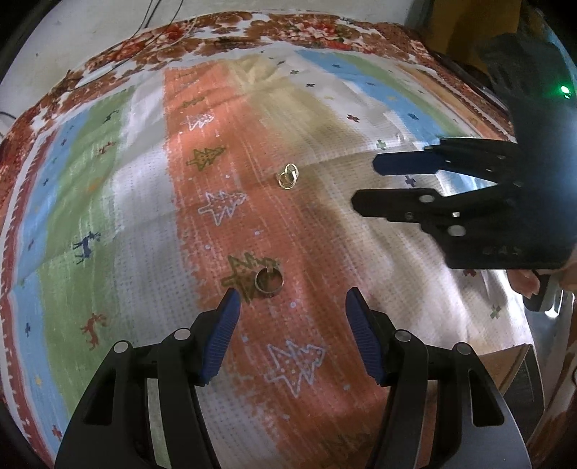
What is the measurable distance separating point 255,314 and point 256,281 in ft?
0.076

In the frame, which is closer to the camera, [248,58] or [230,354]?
[230,354]

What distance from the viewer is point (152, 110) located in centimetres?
23.9

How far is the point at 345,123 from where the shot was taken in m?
0.245

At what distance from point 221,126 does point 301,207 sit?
0.146 meters

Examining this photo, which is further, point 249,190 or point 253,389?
point 249,190

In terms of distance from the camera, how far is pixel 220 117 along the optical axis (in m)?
0.235

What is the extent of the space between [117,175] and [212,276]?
0.544 ft

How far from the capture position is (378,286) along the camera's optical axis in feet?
0.508

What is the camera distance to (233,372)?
0.116 metres

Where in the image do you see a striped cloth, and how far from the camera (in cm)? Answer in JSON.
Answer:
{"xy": [108, 216], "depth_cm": 15.5}

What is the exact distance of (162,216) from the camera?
0.164 m

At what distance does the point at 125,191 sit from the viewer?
0.169 meters

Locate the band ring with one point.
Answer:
[268,283]

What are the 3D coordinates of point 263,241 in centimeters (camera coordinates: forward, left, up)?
(16.5, 2.2, -0.3)

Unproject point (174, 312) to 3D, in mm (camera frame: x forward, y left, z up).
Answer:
(129, 81, -50)

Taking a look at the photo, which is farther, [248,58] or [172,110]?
[248,58]

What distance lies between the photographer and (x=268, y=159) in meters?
0.204

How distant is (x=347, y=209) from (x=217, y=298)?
0.126 m
